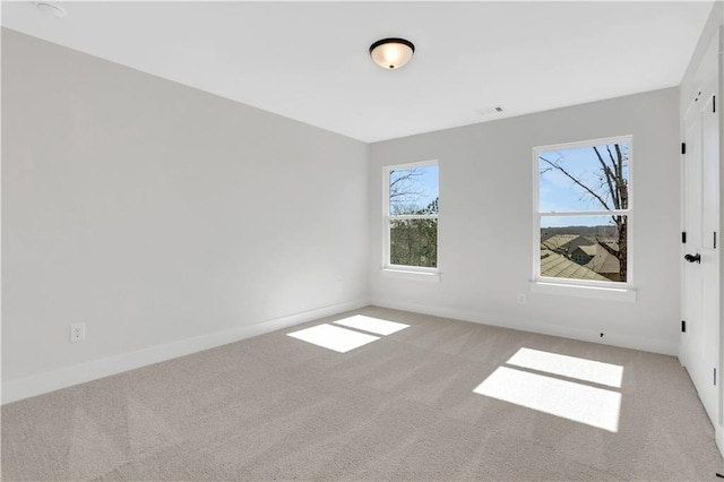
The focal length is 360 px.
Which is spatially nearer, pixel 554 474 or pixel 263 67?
pixel 554 474

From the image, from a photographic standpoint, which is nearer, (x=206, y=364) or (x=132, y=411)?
(x=132, y=411)

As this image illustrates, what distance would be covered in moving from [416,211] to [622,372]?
3092mm

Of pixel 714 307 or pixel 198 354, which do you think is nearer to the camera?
pixel 714 307

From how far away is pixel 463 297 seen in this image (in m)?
4.68

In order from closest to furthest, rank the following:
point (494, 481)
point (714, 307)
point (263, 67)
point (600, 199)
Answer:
point (494, 481) → point (714, 307) → point (263, 67) → point (600, 199)

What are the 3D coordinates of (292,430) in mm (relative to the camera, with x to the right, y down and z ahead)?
(-407, 1109, 2092)

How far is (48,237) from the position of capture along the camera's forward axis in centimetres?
262

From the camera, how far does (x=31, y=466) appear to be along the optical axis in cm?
175

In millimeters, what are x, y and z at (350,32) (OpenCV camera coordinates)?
(-82, -1439, 2465)

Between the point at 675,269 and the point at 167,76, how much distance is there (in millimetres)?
4998

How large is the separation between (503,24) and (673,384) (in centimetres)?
291

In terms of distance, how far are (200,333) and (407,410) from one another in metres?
2.24

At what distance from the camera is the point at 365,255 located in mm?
5586

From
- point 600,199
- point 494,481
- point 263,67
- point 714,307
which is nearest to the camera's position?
point 494,481

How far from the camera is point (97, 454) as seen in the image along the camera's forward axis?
6.11 ft

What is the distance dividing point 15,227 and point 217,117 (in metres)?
1.90

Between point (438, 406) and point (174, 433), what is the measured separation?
1615 millimetres

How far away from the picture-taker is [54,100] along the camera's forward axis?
2.65 meters

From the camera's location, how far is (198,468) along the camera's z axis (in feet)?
5.75

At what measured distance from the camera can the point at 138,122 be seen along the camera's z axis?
10.1 feet

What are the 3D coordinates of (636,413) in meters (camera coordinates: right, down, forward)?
(1.75, 1.10, 2.28)

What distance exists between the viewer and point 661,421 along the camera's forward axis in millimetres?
2180
